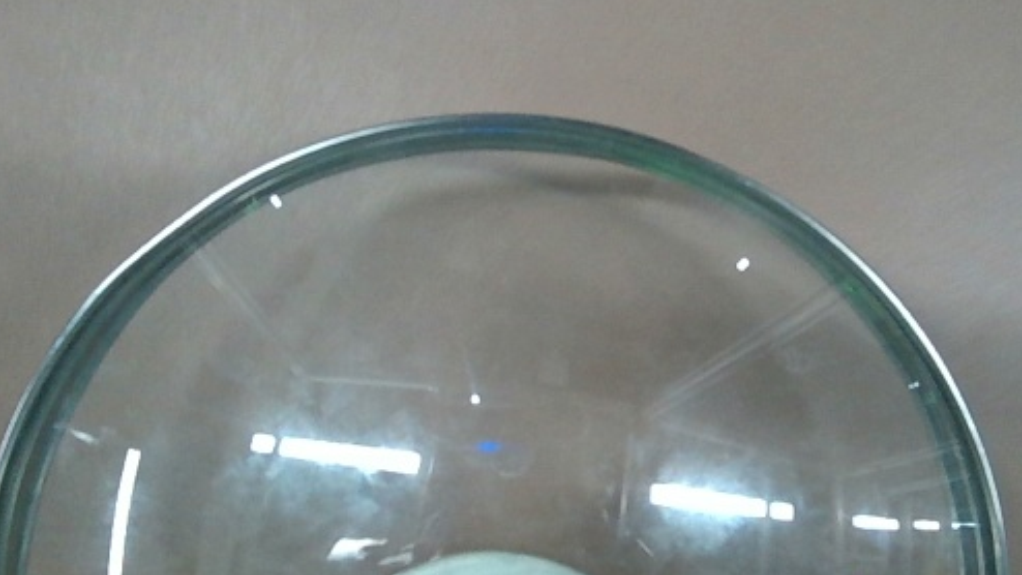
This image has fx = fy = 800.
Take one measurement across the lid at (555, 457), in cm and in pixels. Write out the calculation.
Real size ≈ 22.7 cm
Endpoints: (6, 438), (988, 473)
Size in pixels = √((988 - 6)² + (473 - 438)²) = 983 px
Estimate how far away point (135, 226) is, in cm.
22.9
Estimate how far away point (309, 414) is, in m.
0.225
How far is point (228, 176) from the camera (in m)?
0.226
